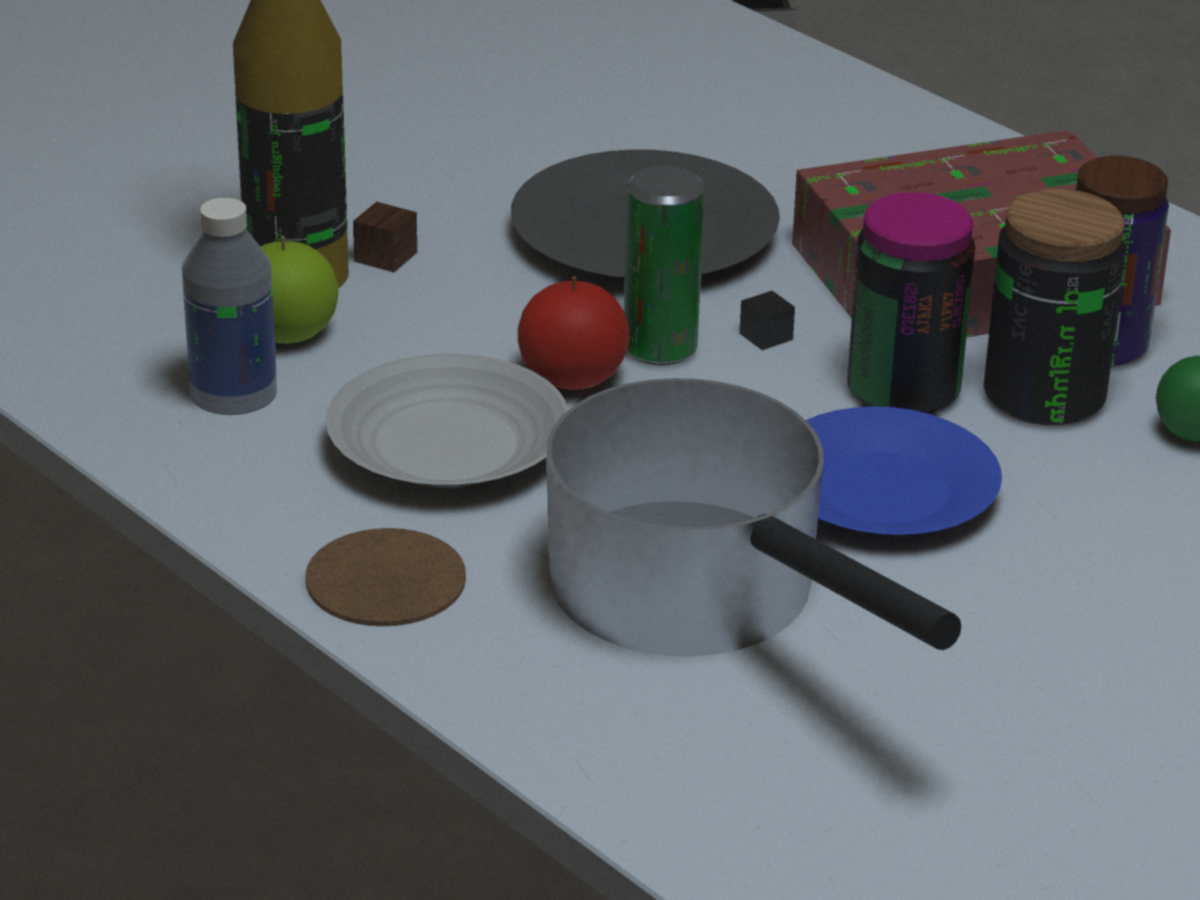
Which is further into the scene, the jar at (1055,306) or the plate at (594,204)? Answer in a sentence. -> The plate is farther.
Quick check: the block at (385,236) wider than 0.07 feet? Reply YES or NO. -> YES
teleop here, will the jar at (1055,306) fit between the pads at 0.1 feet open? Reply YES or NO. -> NO
